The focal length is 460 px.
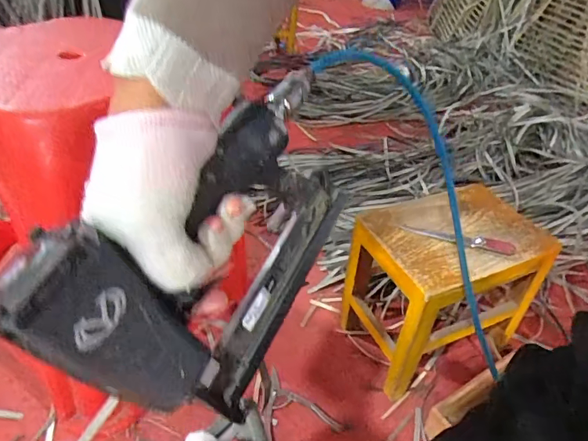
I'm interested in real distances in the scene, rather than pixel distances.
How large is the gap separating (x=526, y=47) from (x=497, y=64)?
0.674 ft

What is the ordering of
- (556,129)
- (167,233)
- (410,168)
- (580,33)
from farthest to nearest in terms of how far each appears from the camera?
(580,33) → (556,129) → (410,168) → (167,233)

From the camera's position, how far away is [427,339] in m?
0.741

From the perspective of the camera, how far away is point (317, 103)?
5.507ft

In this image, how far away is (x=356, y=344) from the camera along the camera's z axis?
917mm

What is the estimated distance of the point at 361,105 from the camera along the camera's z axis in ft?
5.713

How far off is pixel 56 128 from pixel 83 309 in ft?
1.189

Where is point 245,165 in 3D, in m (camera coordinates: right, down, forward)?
(-0.032, -0.036, 0.308)

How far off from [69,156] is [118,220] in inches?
13.56

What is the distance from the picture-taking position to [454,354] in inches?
35.97

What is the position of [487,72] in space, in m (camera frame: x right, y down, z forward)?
(0.876, -0.667, 2.061)

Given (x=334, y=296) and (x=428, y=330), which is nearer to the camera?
(x=428, y=330)

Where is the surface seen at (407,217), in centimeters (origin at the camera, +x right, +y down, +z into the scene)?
(19.3, -0.4, 77.5)

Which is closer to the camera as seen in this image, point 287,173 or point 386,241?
point 287,173

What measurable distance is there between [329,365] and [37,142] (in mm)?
617

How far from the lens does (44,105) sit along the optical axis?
2.212ft

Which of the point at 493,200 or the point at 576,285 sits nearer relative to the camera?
the point at 493,200

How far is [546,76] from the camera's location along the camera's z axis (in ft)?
6.784

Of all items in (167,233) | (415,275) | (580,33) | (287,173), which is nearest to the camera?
(167,233)

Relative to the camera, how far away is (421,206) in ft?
2.599

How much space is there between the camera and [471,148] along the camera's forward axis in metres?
1.358

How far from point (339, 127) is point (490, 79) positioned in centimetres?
87.1

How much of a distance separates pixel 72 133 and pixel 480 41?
2.233 metres
